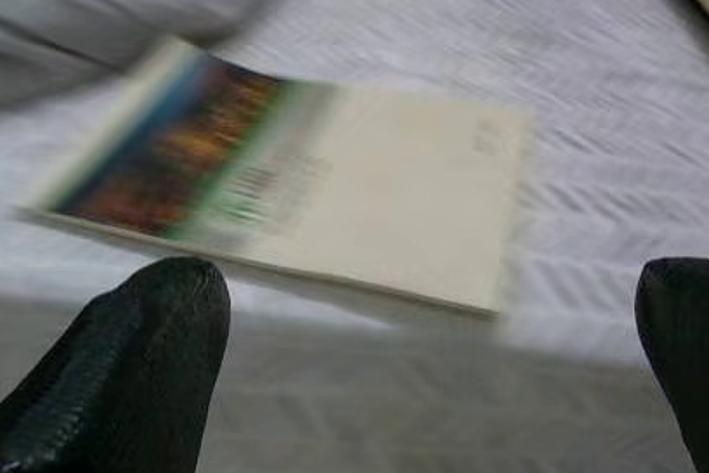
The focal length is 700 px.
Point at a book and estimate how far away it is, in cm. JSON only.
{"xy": [302, 179], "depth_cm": 44.8}
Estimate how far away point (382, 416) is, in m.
0.425
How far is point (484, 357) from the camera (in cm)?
39.6
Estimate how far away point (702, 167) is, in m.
0.498
